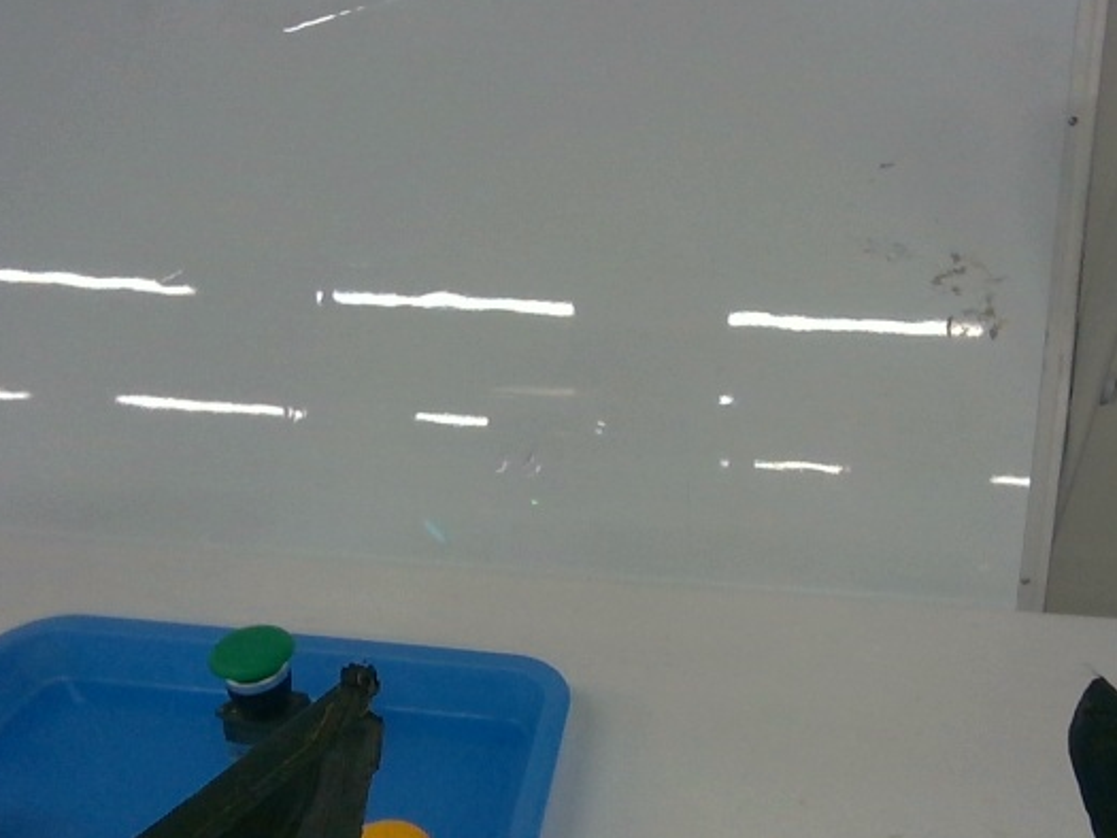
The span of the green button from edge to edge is four centimetres.
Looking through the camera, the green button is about forty centimetres away.
